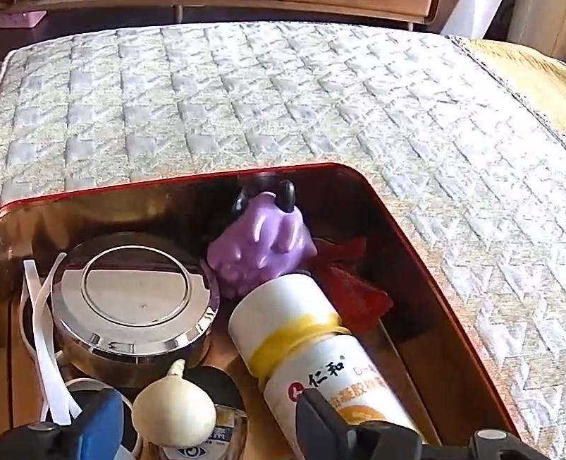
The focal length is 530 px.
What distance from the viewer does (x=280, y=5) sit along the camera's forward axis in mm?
1557

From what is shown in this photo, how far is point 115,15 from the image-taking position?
165.4cm

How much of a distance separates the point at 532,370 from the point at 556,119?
0.348 m

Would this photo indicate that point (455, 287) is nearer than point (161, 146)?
Yes

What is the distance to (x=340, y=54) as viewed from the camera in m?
0.523

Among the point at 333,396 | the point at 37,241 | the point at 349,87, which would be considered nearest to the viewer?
the point at 333,396

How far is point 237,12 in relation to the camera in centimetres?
165.6

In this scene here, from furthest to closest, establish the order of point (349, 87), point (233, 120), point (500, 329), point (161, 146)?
point (349, 87) → point (233, 120) → point (161, 146) → point (500, 329)

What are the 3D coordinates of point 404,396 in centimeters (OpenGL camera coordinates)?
(5.9, -7.6, -23.6)

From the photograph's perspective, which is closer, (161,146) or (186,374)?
(186,374)

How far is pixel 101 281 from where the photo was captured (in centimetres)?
22.2

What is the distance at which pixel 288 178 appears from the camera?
26.2 cm

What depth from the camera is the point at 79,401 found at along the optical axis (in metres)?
0.201

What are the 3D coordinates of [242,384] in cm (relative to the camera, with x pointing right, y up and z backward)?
(-1.7, -6.8, -22.7)

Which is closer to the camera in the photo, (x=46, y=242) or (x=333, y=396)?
(x=333, y=396)

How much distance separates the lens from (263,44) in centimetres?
51.5

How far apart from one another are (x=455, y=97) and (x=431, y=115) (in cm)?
5.9

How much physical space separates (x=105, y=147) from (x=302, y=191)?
16.8 cm

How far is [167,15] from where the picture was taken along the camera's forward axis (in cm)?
166.9

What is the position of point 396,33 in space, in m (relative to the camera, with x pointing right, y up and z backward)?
(0.141, 0.237, -0.600)

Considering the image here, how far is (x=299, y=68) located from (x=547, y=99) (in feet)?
0.971

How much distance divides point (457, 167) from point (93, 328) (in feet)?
1.008

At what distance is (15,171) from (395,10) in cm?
156.1
